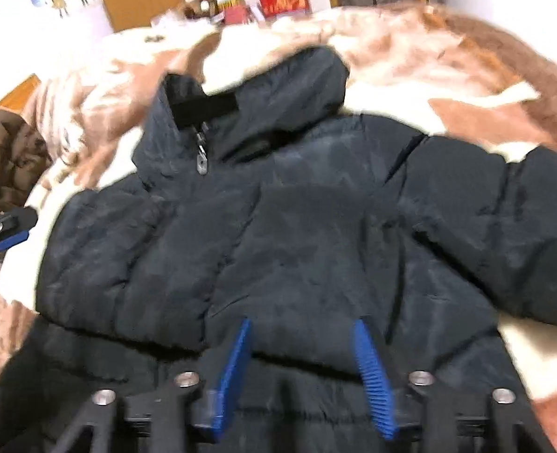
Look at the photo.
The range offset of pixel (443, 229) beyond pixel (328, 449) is 55 mm.
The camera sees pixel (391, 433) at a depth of 54 mm.
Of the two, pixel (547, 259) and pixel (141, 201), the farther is pixel (141, 201).
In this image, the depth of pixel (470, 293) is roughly 148 mm.
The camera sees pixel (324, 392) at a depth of 137 mm.
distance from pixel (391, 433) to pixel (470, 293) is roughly 133 mm
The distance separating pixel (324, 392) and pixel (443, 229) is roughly 128 mm.
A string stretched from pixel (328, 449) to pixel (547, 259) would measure 171 mm.
